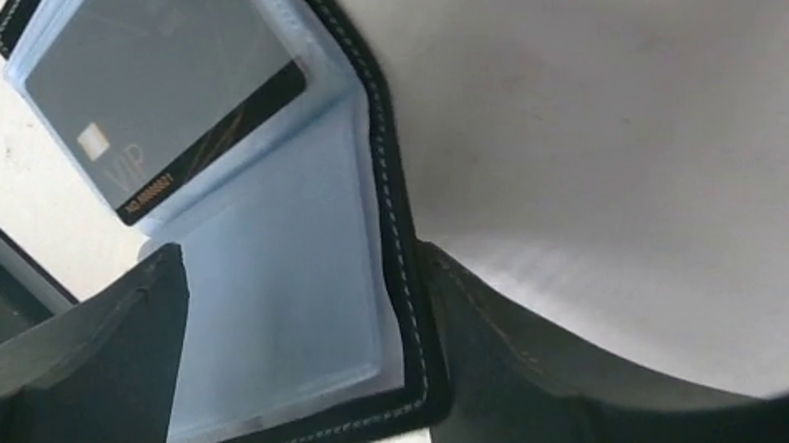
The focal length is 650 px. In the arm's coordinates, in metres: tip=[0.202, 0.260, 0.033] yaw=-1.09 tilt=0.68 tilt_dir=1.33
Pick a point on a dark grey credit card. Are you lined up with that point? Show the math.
Dark grey credit card: at (167, 64)
Going straight down, the gripper lands at: (298, 256)
Offset right in the image ≈ -0.045 m
Offset up in the image ≈ 0.036 m
Image right, in the arm's axes = (cos(yaw), sin(yaw)) = (cos(-1.09), sin(-1.09)) = (0.462, -0.887)
Image up, in the arm's axes = (-sin(yaw), cos(yaw)) = (0.887, 0.462)
Move = offset right × image right + offset up × image up = -0.045 × (0.462, -0.887) + 0.036 × (0.887, 0.462) = (0.011, 0.057) m
Goal = tip + move = (0.202, 0.260) + (0.011, 0.057) = (0.213, 0.317) m
Length of the move = √(0.011² + 0.057²) = 0.058 m
Lined up (within 0.02 m)? 0.058 ≥ 0.02, so no
